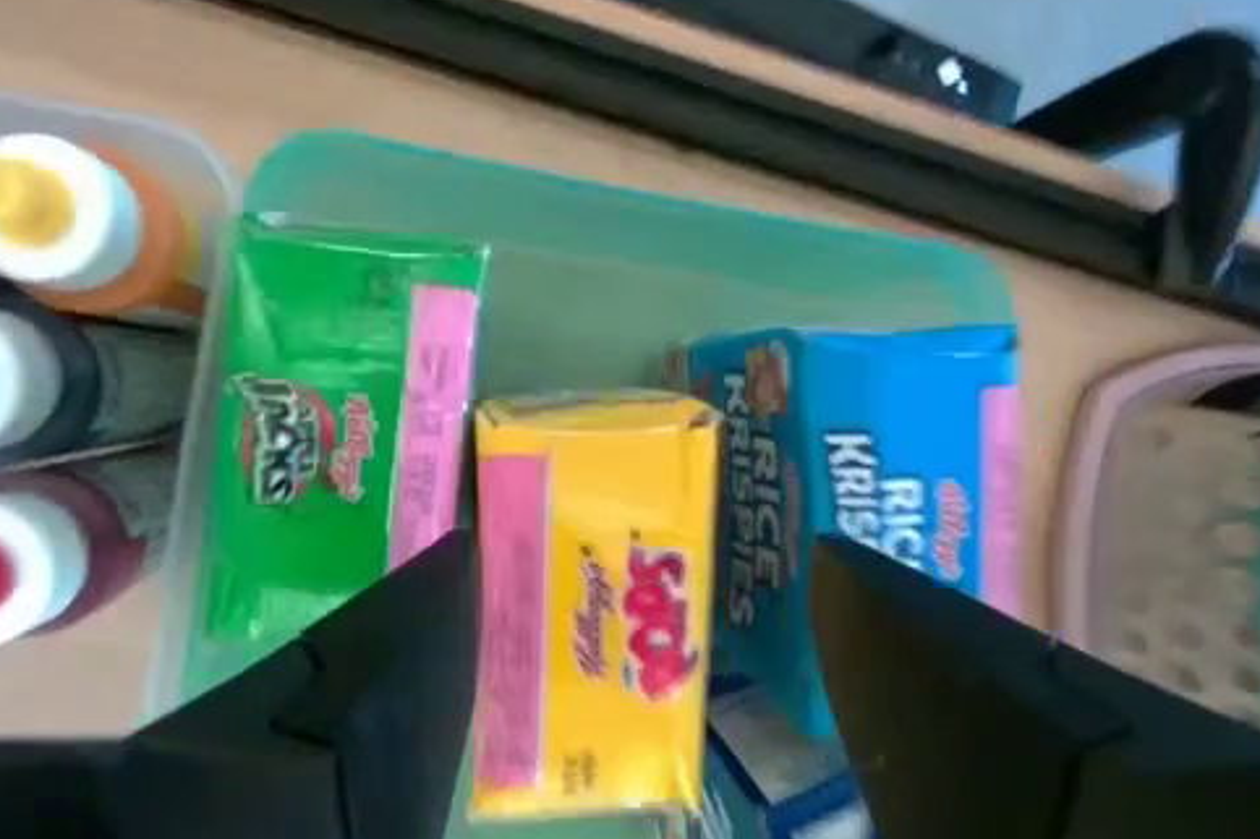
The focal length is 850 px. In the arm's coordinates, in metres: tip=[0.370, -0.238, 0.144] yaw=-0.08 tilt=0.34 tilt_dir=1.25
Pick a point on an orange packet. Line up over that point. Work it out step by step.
Orange packet: pixel (597, 461)
Spot straight below the gripper: (624, 535)
Gap right in the picture ≈ -0.004 m
Gap up in the picture ≈ 0.013 m
Picture right, in the arm's axes = (cos(yaw), sin(yaw)) = (cos(-0.08), sin(-0.08)) = (0.997, -0.080)
Picture up, in the arm's axes = (-sin(yaw), cos(yaw)) = (0.080, 0.997)
Move = gap right × picture right + gap up × picture up = -0.004 × (0.997, -0.080) + 0.013 × (0.080, 0.997) = (-0.003, 0.013) m
Goal = tip + move = (0.370, -0.238) + (-0.003, 0.013) = (0.367, -0.225) m
Distance to move = √((-0.003)² + 0.013²) = 0.013 m
Lined up before moving (within 0.02 m)? 0.013 < 0.02, so yes
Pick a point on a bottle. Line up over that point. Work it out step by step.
Bottle: pixel (35, 550)
Spot straight below the gripper: (624, 535)
Gap right in the picture ≈ -0.106 m
Gap up in the picture ≈ -0.006 m
Picture right, in the arm's axes = (cos(yaw), sin(yaw)) = (cos(-0.08), sin(-0.08)) = (0.997, -0.080)
Picture up, in the arm's axes = (-sin(yaw), cos(yaw)) = (0.080, 0.997)
Move = gap right × picture right + gap up × picture up = -0.106 × (0.997, -0.080) + (-0.006) × (0.080, 0.997) = (-0.106, 0.002) m
Goal = tip + move = (0.370, -0.238) + (-0.106, 0.002) = (0.264, -0.236) m
Distance to move = √((-0.106)² + 0.002²) = 0.106 m
Lined up before moving (within 0.02 m)? 0.106 ≥ 0.02, so no
